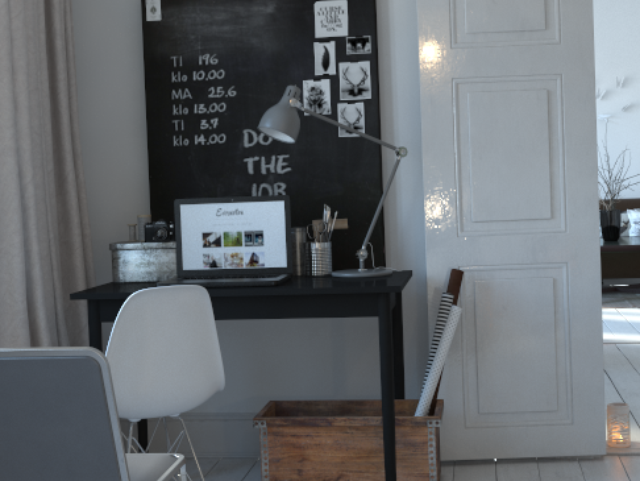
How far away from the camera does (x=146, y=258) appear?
14.6 ft

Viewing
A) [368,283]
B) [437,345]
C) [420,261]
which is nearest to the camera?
[368,283]

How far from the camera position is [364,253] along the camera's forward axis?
4.41 metres

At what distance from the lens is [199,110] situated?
470 cm

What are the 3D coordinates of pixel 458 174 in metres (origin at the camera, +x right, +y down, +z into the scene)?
(0.53, -0.25, 4.48)

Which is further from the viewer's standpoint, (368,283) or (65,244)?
(65,244)

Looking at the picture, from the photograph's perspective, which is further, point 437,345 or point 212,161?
point 212,161

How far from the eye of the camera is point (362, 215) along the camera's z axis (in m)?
4.64

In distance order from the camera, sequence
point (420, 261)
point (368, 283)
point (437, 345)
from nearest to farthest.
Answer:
point (368, 283) < point (437, 345) < point (420, 261)

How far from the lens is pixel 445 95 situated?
446 cm

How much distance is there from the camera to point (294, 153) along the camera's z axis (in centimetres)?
466

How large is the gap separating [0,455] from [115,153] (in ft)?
8.20

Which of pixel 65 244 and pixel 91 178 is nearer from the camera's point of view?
pixel 65 244

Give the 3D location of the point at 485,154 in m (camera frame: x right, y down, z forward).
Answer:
(0.63, -0.33, 4.48)

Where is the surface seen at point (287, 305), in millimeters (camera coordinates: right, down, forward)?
(-112, 222, 4023)

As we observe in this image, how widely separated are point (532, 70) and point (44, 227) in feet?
6.35

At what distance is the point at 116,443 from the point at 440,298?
7.44 feet

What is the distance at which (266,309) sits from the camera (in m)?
4.03

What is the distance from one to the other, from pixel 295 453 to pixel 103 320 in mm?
832

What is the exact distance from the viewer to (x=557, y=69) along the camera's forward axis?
4469 millimetres

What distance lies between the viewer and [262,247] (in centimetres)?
437

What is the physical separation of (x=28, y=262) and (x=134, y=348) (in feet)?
2.80

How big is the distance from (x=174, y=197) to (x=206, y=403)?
2.84ft
